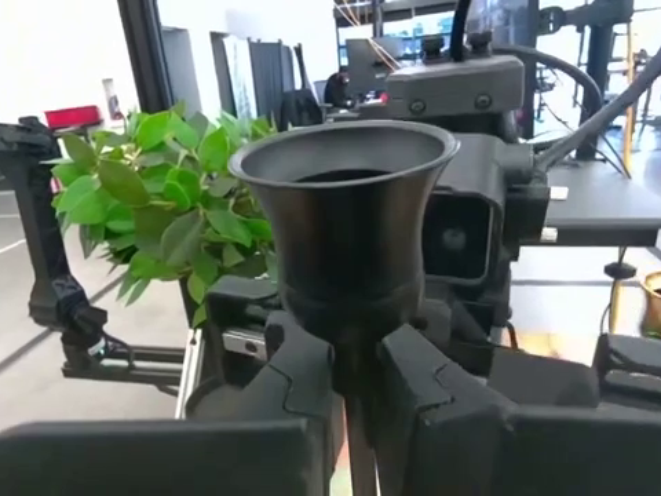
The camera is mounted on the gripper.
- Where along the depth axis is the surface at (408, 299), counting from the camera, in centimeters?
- approx. 8.1cm
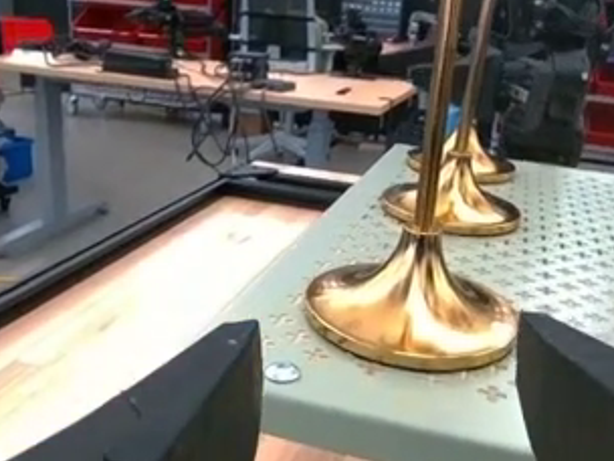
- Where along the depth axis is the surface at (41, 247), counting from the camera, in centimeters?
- approx. 275.7cm
